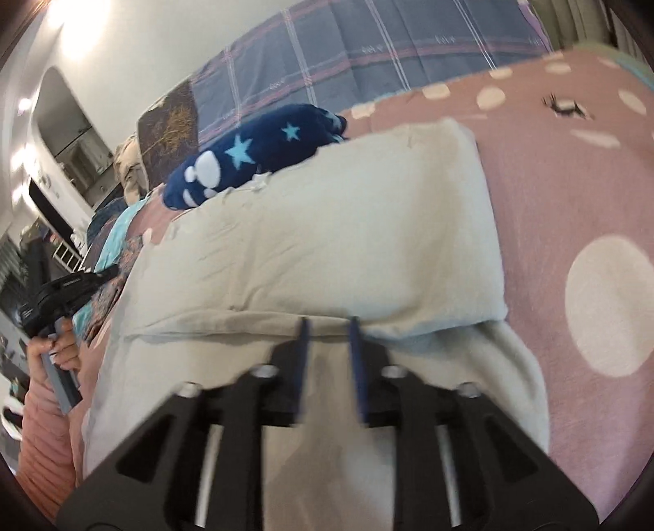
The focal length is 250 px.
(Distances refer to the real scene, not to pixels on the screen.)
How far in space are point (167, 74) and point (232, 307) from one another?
4.726ft

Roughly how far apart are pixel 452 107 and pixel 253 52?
811 millimetres

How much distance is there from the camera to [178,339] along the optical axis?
0.197 m

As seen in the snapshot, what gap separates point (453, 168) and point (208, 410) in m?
0.186

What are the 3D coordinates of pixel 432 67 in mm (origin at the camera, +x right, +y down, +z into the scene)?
(325, -602, 546)

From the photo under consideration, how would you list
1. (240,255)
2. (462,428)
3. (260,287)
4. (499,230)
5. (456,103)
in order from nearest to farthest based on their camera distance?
(462,428)
(499,230)
(260,287)
(240,255)
(456,103)

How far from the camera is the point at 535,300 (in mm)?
87

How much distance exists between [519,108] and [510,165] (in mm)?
303

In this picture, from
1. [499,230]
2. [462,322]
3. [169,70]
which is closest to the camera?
[462,322]

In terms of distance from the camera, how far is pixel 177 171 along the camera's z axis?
0.413 meters

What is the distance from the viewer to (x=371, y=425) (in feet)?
0.224

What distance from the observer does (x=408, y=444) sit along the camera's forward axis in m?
0.050

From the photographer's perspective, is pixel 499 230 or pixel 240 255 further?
pixel 240 255

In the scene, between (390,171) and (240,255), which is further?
(240,255)

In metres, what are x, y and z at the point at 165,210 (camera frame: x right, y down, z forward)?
(-0.476, -0.160, 0.625)

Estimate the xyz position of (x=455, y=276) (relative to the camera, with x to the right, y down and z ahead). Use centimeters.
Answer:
(6.0, 0.5, 10.9)

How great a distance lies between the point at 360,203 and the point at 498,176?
0.344 feet

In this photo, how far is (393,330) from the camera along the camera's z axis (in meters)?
0.115

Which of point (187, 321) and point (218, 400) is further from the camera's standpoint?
point (187, 321)

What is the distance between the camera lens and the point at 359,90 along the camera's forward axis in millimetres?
642

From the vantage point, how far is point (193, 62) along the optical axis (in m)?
0.800

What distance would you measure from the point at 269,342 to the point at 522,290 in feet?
0.479

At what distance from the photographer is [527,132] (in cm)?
15.1
